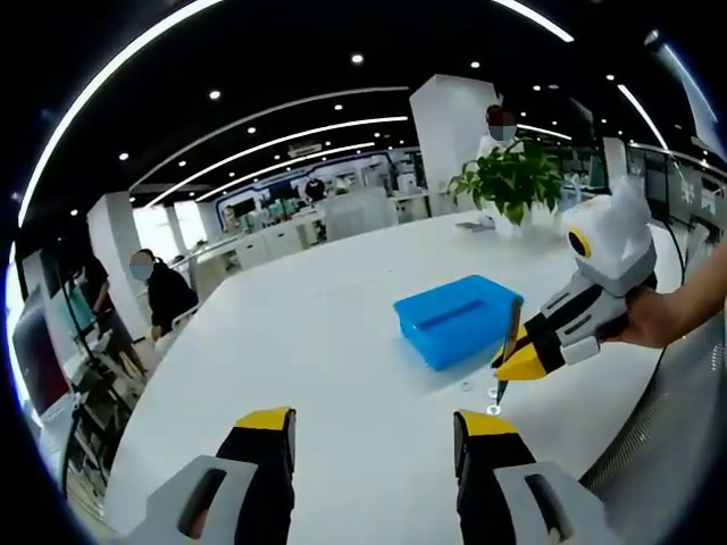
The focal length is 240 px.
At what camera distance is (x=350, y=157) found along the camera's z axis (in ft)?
15.14

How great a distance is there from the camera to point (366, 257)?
0.79m

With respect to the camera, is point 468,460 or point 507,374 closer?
point 468,460

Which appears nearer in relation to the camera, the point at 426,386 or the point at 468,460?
the point at 468,460

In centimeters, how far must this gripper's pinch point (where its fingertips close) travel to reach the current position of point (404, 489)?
13.3

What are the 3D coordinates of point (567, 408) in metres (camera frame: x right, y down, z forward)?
(0.214, 0.128, 0.183)

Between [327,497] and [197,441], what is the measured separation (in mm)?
226

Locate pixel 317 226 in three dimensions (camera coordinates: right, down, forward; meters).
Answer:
(-0.894, -1.018, 3.436)

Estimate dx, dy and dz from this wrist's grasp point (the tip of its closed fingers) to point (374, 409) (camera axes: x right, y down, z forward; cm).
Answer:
(-0.7, 7.9, 14.8)

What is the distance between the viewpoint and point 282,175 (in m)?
4.55

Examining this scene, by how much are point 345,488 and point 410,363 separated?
0.19 meters

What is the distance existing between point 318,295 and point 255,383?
0.977 ft

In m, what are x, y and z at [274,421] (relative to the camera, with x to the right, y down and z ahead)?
(-0.044, 0.055, 0.085)

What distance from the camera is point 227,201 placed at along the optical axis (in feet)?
14.84

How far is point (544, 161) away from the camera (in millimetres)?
507

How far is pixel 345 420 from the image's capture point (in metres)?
0.25

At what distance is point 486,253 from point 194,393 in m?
0.78

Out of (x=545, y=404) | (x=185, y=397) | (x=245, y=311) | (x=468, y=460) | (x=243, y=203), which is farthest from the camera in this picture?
(x=243, y=203)

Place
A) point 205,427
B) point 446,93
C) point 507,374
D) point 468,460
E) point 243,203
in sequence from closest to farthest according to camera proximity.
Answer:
1. point 468,460
2. point 507,374
3. point 205,427
4. point 446,93
5. point 243,203

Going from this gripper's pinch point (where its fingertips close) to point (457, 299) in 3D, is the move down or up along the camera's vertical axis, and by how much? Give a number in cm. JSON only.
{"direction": "up", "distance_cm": 5.0}

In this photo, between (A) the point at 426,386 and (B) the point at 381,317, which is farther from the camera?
(B) the point at 381,317

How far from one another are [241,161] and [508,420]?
5.90m

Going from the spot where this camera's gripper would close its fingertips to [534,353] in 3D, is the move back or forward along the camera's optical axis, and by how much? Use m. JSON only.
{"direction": "forward", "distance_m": 0.044}

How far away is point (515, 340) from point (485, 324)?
0.11 meters

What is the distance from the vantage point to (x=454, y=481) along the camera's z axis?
6.31 inches

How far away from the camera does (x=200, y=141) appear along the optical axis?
2.40m

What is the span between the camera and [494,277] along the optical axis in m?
0.49
